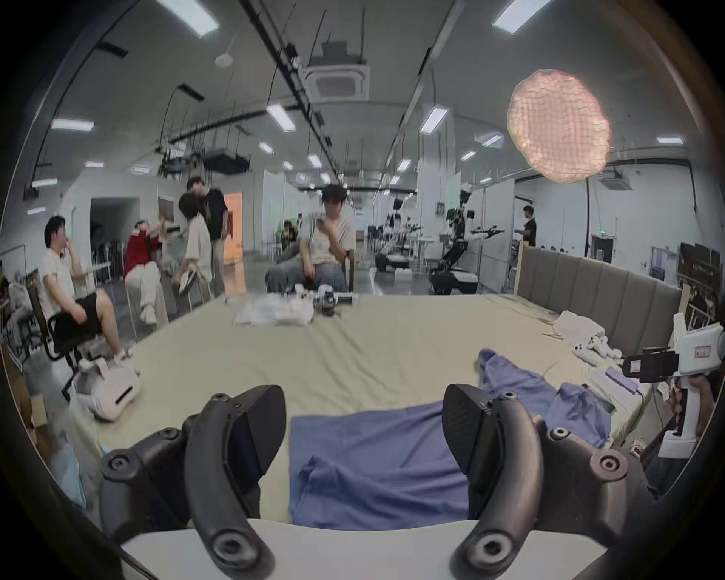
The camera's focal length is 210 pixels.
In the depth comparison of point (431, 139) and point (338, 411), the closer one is point (338, 411).
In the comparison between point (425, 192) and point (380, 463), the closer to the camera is point (380, 463).
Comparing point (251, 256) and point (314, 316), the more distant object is point (251, 256).
